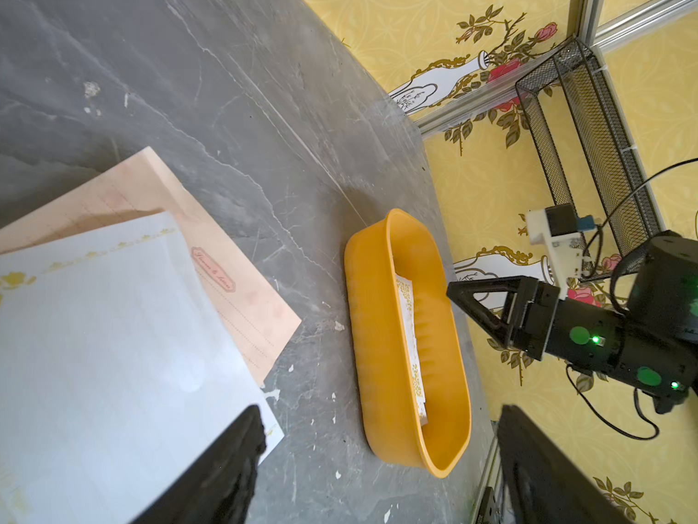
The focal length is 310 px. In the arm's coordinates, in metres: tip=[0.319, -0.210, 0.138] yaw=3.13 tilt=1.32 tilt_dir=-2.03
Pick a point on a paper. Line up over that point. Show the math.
Paper: pixel (137, 188)
Spot straight below the gripper: (167, 438)
Error right in the picture: about -0.056 m
Error up in the picture: about 0.100 m
Picture right, in the arm's axes = (cos(yaw), sin(yaw)) = (cos(3.13), sin(3.13)) = (-1.000, 0.012)
Picture up, in the arm's axes = (-sin(yaw), cos(yaw)) = (-0.012, -1.000)
Move = error right * picture right + error up * picture up = -0.056 * (-1.000, 0.012) + 0.100 * (-0.012, -1.000) = (0.055, -0.101) m
Goal = tip + move = (0.319, -0.210) + (0.055, -0.101) = (0.374, -0.311) m
Length of the move = sqrt(0.055^2 + (-0.101)^2) = 0.115 m
Lined up before moving (within 0.02 m)? 0.115 >= 0.02, so no
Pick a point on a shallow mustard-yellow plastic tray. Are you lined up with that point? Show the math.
Shallow mustard-yellow plastic tray: pixel (404, 242)
Spot straight below the gripper: (167, 438)
Error right in the picture: about 0.201 m
Error up in the picture: about 0.212 m
Picture right, in the arm's axes = (cos(yaw), sin(yaw)) = (cos(3.13), sin(3.13)) = (-1.000, 0.012)
Picture up, in the arm's axes = (-sin(yaw), cos(yaw)) = (-0.012, -1.000)
Move = error right * picture right + error up * picture up = 0.201 * (-1.000, 0.012) + 0.212 * (-0.012, -1.000) = (-0.204, -0.210) m
Goal = tip + move = (0.319, -0.210) + (-0.204, -0.210) = (0.115, -0.420) m
Length of the move = sqrt((-0.204)^2 + (-0.210)^2) = 0.293 m
Lined up (within 0.02 m)? 0.293 >= 0.02, so no
